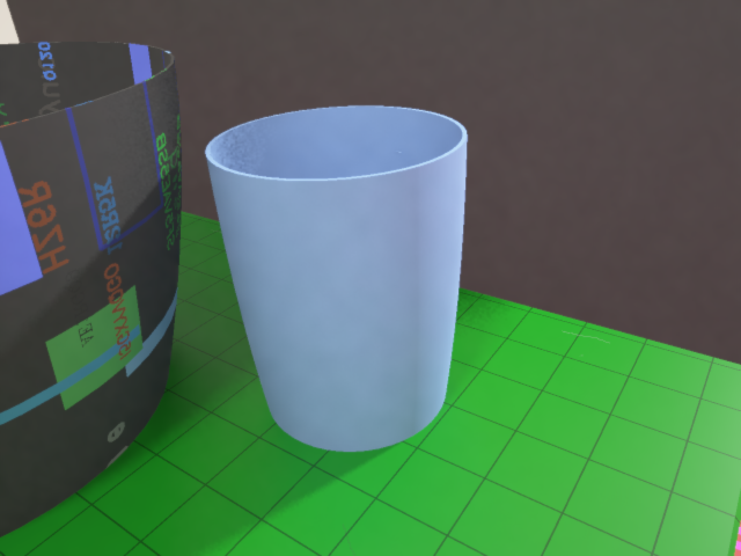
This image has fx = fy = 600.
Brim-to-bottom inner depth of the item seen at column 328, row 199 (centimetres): 10.9
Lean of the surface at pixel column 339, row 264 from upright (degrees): 1
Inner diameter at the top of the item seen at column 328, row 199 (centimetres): 9.2
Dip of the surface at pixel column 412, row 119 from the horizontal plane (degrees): 90
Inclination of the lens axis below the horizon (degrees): 29
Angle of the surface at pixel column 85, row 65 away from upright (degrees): 5
